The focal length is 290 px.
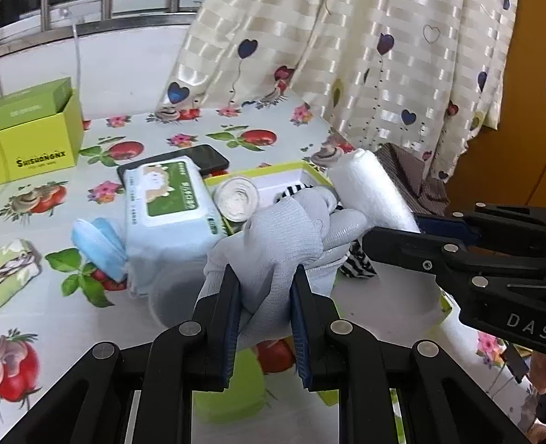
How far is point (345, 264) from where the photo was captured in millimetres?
282

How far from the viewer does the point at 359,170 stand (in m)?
0.136

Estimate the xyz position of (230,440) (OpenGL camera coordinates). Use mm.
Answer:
(-29, -164, -165)

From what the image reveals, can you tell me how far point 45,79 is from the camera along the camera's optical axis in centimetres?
39.1

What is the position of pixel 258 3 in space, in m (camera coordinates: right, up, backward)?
(-0.022, 0.392, -0.404)

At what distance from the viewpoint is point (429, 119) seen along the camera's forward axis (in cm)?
72.0

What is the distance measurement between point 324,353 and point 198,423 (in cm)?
16.5

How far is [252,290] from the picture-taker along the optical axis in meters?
0.110

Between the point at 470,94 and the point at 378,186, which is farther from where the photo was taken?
the point at 470,94

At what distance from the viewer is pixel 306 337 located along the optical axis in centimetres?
8.0

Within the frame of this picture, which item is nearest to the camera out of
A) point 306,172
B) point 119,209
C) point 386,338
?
point 386,338

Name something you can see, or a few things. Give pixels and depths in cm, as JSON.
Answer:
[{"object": "bunched grey glove", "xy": [280, 242], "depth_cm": 11.5}, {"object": "blue mask", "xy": [99, 244], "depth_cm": 24.7}]

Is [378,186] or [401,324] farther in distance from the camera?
[401,324]

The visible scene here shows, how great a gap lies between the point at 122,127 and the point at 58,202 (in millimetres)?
251

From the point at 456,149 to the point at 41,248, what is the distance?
1057mm

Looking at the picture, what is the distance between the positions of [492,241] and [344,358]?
12.4cm

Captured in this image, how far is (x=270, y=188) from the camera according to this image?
0.395m

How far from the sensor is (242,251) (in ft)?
0.380
